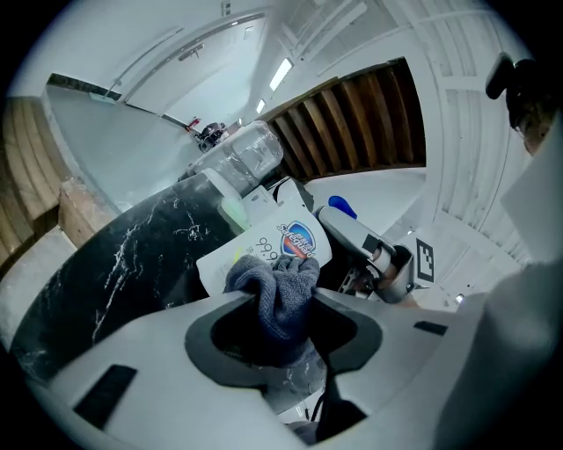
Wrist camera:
I'd like the distance from the camera to the spot at pixel (184, 120).
[a] 0.53 meters [b] 2.09 meters [c] 1.05 meters [d] 0.26 meters
Answer: [b]
I'd like the distance from the camera to the spot at pixel (324, 150).
[a] 1.85 meters [b] 3.28 meters
Answer: [a]
I'd like the distance from the camera to the spot at pixel (361, 199).
[a] 7.32 meters [b] 1.54 meters [c] 3.36 meters [d] 15.98 meters
Answer: [b]
I'd like the distance from the camera to the spot at pixel (386, 212).
[a] 1.21 meters [b] 1.80 meters
Answer: [a]
I'd like the distance from the camera to the spot at pixel (207, 159).
[a] 1.10 meters [b] 0.51 meters
Answer: [a]
I'd like the distance from the camera to the spot at pixel (214, 112).
[a] 1.71 meters [b] 7.24 meters [c] 2.76 meters [d] 4.47 meters
Answer: [c]
The spot at pixel (386, 212) is how far from the spot at pixel (361, 199)?
[a] 0.39 meters [b] 0.76 meters
Answer: [a]
Based on this photo, what's the distance between the spot at pixel (214, 112) and the spot at pixel (184, 120)?
[a] 0.54 meters [b] 1.06 meters [c] 0.38 meters [d] 0.75 meters
Answer: [b]
